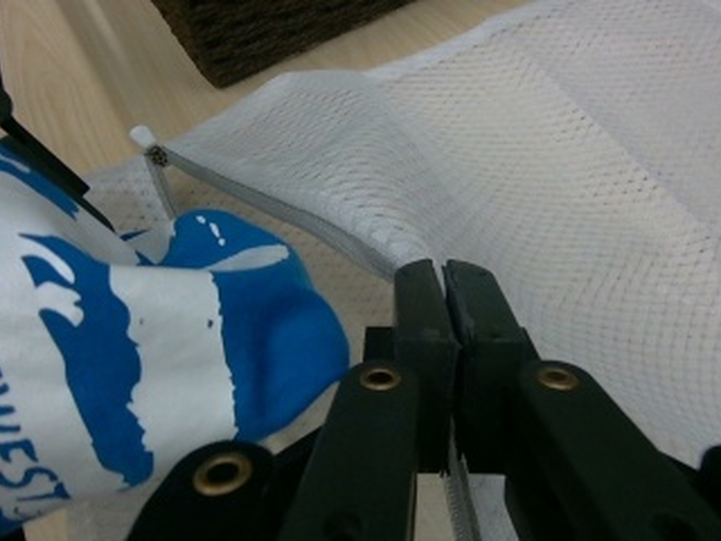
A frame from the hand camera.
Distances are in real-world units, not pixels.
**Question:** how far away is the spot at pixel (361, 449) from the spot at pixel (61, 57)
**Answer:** 37.6 centimetres

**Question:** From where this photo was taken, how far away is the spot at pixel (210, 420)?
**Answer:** 10.4 centimetres

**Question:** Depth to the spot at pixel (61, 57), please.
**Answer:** 33.5 centimetres

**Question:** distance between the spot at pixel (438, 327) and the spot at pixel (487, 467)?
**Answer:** 2.5 centimetres

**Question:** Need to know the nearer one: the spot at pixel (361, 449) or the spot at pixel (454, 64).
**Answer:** The spot at pixel (361, 449)

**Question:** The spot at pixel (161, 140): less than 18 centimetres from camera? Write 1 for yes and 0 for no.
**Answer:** 0

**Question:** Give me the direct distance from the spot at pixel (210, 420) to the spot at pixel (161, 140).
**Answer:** 23.4 centimetres

